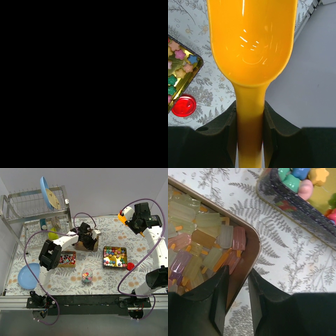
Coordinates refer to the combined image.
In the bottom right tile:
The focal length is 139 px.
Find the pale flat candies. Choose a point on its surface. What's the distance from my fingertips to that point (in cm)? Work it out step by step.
Where the fingertips would meet: at (238, 269), depth ≈ 14.9 cm
Pale flat candies: at (182, 233), depth ≈ 14.2 cm
Forward = object depth - fingertip depth = 14.2 - 14.9 = -0.7 cm
Right of the fingertips ≈ -5.7 cm
Down from the fingertips ≈ -3.7 cm
Total distance = √(forward² + right² + down²) = √((-0.7)² + (-5.7)² + (-3.7)²) = 6.8 cm
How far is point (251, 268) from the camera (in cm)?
12.8
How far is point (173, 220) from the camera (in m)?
0.14
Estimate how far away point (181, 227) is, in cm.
14.1
